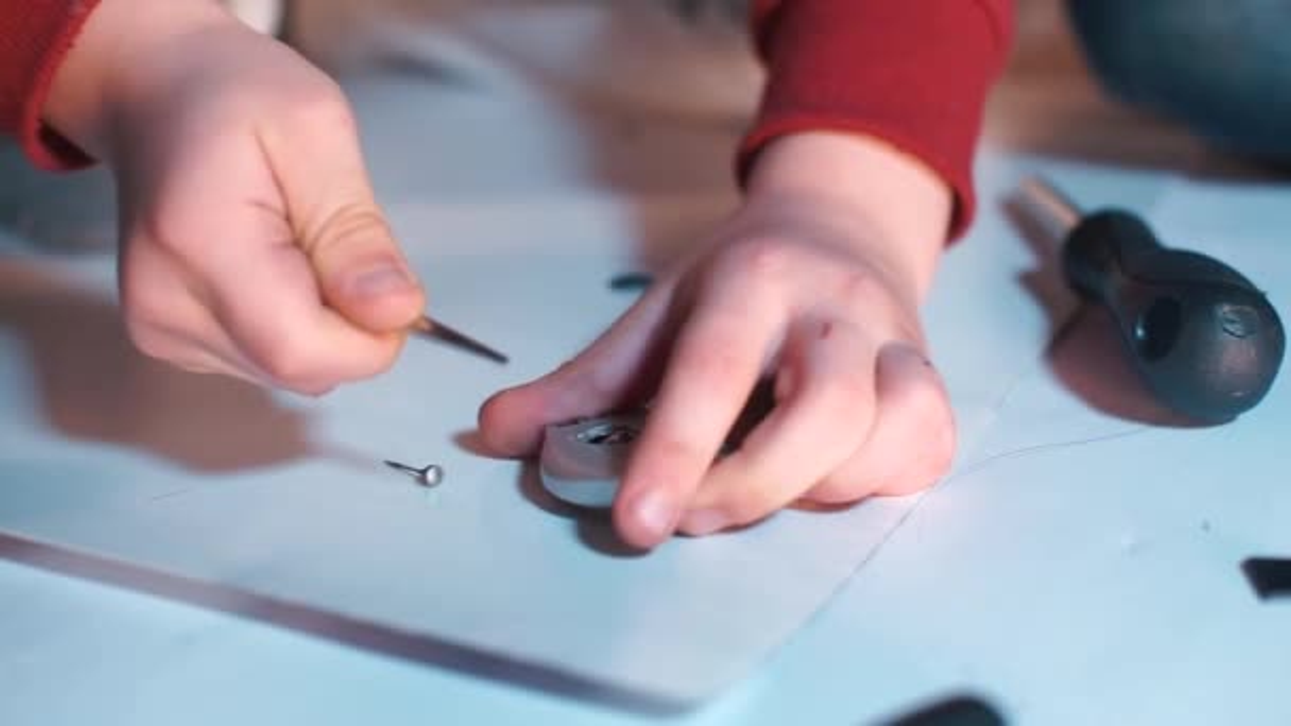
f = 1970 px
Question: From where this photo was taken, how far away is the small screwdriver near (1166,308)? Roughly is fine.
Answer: 53 cm

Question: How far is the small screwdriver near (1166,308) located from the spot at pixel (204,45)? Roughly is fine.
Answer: 26 cm

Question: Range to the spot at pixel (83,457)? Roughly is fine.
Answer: 54 cm

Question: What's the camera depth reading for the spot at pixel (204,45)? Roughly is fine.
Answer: 50 cm

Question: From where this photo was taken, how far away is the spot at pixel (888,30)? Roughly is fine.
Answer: 63 cm

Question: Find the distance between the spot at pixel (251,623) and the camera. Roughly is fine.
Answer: 47 cm

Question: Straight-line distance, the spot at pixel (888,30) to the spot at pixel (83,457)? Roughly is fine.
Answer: 28 cm

